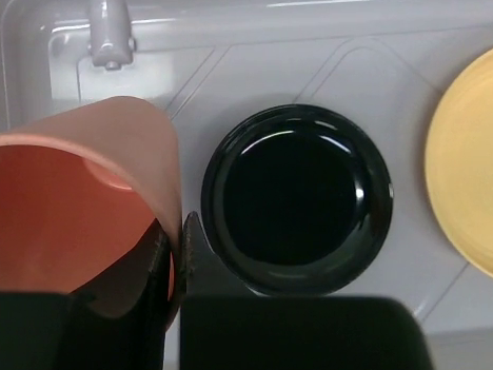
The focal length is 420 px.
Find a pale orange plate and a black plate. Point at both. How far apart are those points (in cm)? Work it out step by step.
Pale orange plate: at (479, 142), depth ≈ 33.5 cm
Black plate: at (296, 190), depth ≈ 32.6 cm
Gap across the image ≈ 15.8 cm
Depth gap = 33.5 - 32.6 = 0.9 cm
Distance = √(gap across the image² + depth gap²) = √(15.8² + 0.9²) = 15.8 cm
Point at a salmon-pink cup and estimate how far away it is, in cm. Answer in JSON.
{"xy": [37, 206], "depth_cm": 17.7}
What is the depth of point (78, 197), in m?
0.199
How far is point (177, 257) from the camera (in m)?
0.098
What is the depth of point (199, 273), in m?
0.088
